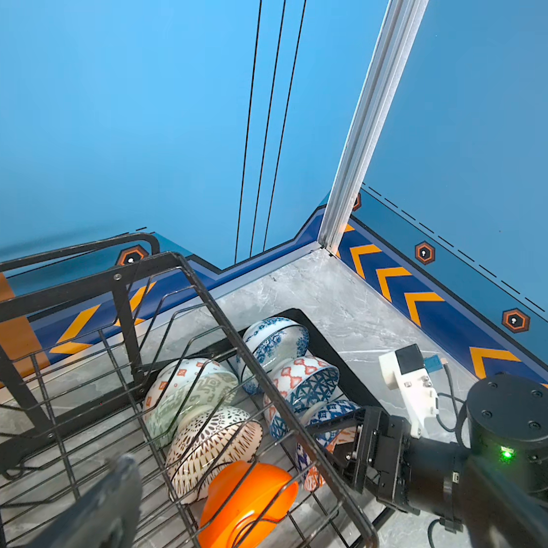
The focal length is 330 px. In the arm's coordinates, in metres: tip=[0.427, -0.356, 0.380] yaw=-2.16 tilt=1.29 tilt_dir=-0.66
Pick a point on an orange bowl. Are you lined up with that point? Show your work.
Orange bowl: pixel (231, 518)
Where the gripper would land, going straight down: below the picture
Error right in the picture ~ -0.004 m
Error up in the picture ~ 0.056 m
Picture right, in the arm's axes = (cos(yaw), sin(yaw)) = (cos(-2.16), sin(-2.16)) = (-0.556, -0.831)
Picture up, in the arm's axes = (-sin(yaw), cos(yaw)) = (0.831, -0.556)
Move = error right * picture right + error up * picture up = -0.004 * (-0.556, -0.831) + 0.056 * (0.831, -0.556) = (0.049, -0.028) m
Target = tip + move = (0.427, -0.356) + (0.049, -0.028) = (0.476, -0.384) m
Length of the move = sqrt(0.049**2 + (-0.028)**2) = 0.056 m
Lined up (within 0.02 m)? 0.056 >= 0.02, so no
